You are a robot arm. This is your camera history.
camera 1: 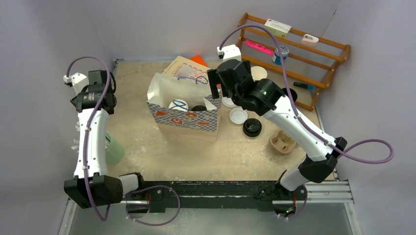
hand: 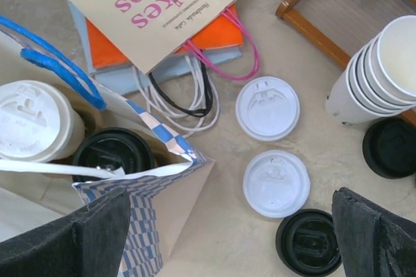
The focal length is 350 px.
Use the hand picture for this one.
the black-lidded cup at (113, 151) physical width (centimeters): 5
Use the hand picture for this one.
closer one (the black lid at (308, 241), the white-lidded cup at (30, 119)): white-lidded cup
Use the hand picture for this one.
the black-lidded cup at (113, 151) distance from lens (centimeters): 36
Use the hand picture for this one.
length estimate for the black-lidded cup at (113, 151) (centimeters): 7
